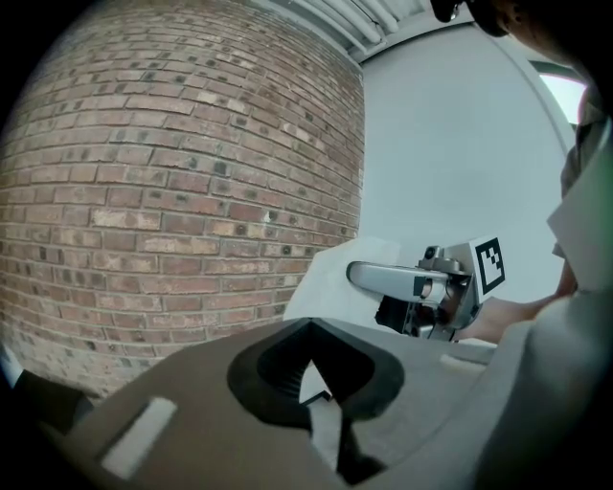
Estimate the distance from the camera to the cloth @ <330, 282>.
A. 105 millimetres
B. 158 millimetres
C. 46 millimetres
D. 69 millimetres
B.
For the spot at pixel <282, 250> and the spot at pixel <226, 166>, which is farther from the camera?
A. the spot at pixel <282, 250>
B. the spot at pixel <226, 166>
A.
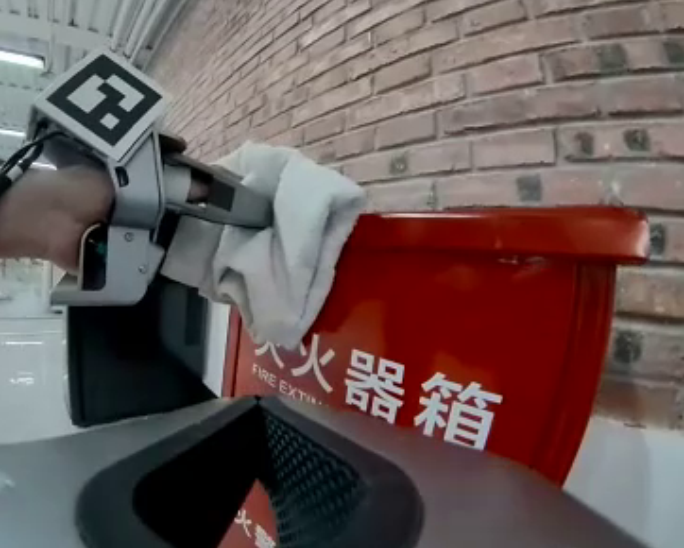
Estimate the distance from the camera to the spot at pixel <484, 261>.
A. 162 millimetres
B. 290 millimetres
A.
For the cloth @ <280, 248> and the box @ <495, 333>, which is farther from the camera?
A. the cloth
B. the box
A.
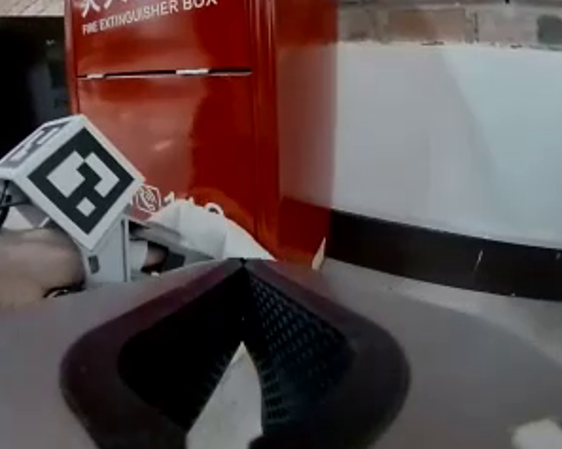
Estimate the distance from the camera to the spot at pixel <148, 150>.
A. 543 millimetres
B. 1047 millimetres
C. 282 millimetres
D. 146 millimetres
C.
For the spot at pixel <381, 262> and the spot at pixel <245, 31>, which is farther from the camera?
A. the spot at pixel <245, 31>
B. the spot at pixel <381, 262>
B.
